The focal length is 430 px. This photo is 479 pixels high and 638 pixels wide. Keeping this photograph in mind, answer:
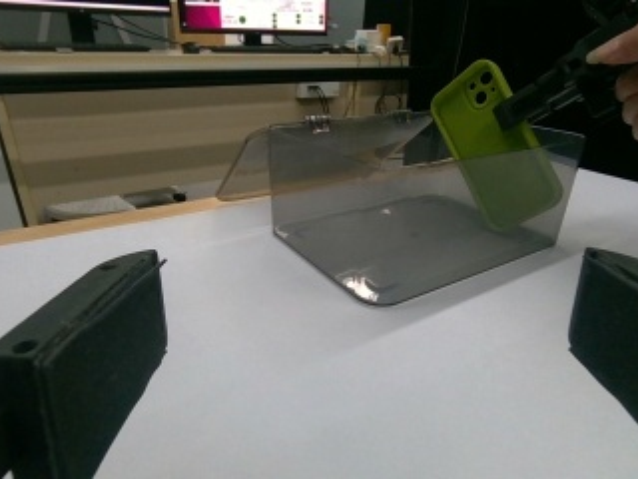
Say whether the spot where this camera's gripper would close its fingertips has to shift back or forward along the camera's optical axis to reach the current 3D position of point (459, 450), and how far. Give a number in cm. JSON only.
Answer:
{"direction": "forward", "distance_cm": 7.9}

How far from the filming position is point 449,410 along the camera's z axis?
8.45 inches

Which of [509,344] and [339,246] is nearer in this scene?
[509,344]

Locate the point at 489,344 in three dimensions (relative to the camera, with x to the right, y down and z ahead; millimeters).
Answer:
(104, 64, 262)

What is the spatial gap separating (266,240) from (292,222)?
4.2 centimetres

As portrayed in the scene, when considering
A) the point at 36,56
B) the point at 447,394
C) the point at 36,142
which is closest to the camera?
the point at 447,394

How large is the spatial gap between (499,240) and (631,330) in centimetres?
27.6

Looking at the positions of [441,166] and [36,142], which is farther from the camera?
[36,142]

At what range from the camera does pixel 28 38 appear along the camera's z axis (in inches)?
71.90

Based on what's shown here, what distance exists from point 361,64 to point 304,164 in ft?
4.96

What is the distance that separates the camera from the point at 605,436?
0.658 ft

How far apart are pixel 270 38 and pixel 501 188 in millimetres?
1814

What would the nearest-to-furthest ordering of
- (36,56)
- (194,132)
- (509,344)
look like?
(509,344), (36,56), (194,132)

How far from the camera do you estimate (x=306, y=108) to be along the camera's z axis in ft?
5.46

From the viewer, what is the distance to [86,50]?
1383 millimetres

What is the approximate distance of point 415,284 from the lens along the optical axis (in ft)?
0.99

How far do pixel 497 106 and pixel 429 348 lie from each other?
24.2 cm

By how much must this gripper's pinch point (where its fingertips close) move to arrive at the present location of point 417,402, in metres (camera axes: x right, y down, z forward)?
(0.040, 0.075, 0.105)

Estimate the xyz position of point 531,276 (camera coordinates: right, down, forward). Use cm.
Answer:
(16.8, 2.9, 34.1)

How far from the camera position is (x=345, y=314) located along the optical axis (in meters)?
0.29

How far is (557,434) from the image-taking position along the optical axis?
20.1 centimetres

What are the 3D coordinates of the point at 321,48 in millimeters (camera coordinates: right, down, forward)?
(13, -785, 1778)

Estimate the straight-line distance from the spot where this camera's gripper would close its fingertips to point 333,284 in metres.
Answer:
0.21

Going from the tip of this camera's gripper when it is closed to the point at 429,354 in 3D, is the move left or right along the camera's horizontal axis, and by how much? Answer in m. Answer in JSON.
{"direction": "right", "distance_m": 0.055}

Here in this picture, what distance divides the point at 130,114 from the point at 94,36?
1.860 ft

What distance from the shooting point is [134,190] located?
1442 millimetres
